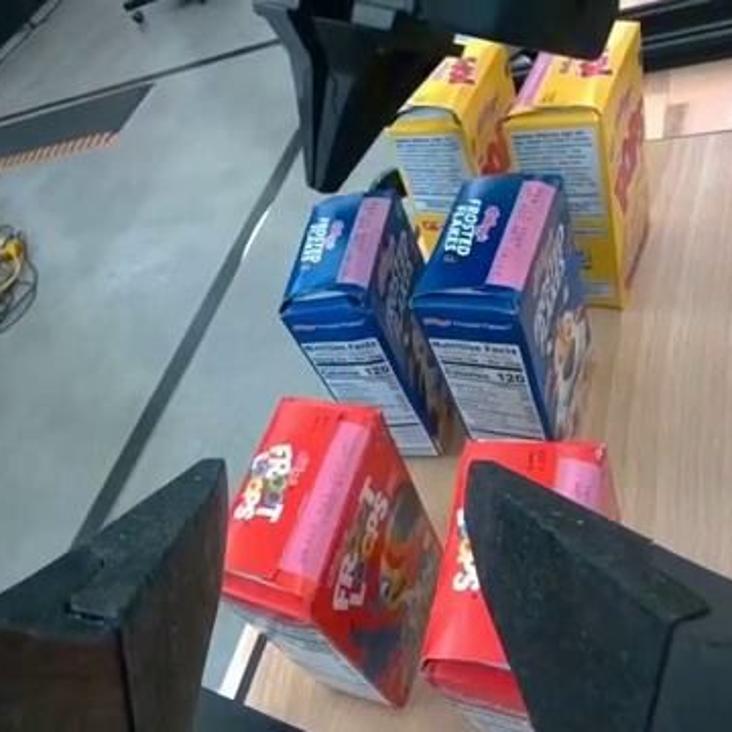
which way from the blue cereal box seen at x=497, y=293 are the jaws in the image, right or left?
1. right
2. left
2
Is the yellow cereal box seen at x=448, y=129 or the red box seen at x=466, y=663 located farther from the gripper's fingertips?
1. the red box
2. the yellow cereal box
2
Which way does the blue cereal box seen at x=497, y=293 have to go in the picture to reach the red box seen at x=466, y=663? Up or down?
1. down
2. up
1
